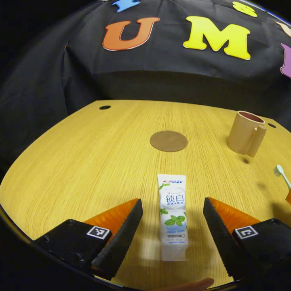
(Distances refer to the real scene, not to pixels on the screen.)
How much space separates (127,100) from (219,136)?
0.478 meters

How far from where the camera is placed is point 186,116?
448mm

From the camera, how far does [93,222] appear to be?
9.0cm

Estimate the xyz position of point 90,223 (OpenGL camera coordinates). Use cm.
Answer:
(-5.4, -7.5, -8.8)

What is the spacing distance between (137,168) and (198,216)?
140 mm

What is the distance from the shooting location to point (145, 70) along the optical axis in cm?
49.5

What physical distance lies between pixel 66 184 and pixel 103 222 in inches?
6.20

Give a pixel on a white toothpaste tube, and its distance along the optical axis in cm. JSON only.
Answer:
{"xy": [173, 216], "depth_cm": 14.1}

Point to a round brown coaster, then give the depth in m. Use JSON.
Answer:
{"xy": [168, 141], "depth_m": 0.309}

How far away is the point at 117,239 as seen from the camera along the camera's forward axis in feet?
0.231

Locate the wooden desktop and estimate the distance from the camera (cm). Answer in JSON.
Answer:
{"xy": [87, 161], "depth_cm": 25.4}

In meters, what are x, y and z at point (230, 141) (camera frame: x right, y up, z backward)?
(0.206, 0.012, -0.265)

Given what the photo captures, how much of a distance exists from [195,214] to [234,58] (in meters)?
0.701

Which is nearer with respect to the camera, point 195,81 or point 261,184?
point 261,184

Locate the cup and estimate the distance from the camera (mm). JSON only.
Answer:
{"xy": [246, 133], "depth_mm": 213}

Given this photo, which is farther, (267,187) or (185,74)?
(185,74)

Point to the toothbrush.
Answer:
[281,174]

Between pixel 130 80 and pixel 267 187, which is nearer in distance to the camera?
pixel 267 187

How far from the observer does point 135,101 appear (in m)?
0.596

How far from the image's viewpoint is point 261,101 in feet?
1.439

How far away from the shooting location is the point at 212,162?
0.237m

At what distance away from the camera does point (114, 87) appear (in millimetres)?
564
